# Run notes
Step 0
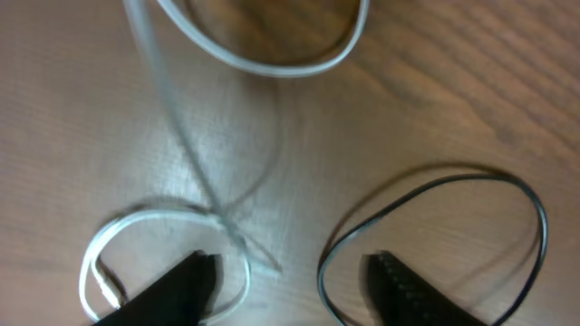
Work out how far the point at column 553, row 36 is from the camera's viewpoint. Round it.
Roughly 18 centimeters from the viewpoint.

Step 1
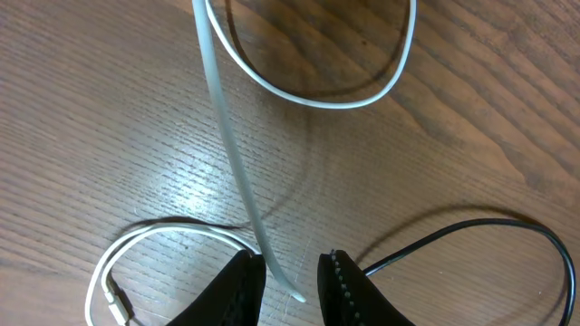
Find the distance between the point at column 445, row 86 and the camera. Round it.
The point at column 445, row 86 sits about 17 centimeters away.

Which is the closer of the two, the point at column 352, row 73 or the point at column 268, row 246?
Pretty sure it's the point at column 352, row 73.

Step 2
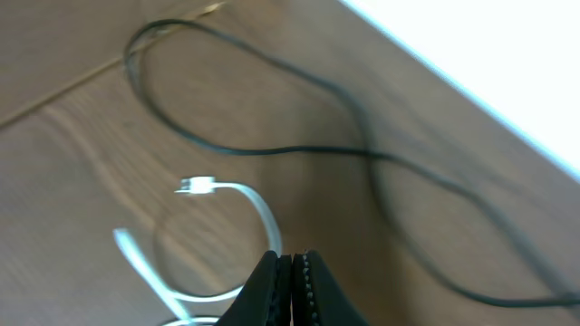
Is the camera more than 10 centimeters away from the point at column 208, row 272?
yes

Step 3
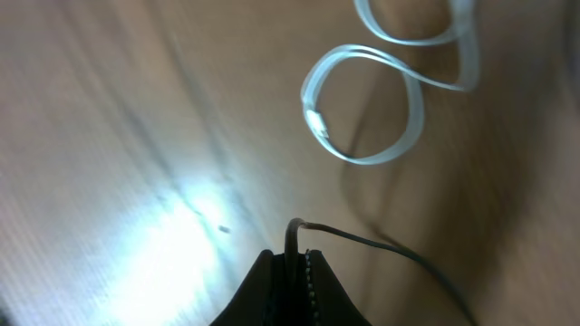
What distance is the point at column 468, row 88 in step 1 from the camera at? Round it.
18 centimeters or so.

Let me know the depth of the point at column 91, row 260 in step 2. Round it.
That's 22 centimeters.

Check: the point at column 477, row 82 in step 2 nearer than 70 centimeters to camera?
yes

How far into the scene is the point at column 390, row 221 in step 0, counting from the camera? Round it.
The camera is 22 centimeters from the point at column 390, row 221 in step 0.

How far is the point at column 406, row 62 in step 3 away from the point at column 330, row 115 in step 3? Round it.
It's about 9 centimeters.

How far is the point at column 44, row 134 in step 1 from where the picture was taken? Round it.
Its depth is about 16 centimeters.

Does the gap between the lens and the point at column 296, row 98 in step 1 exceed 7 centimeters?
yes

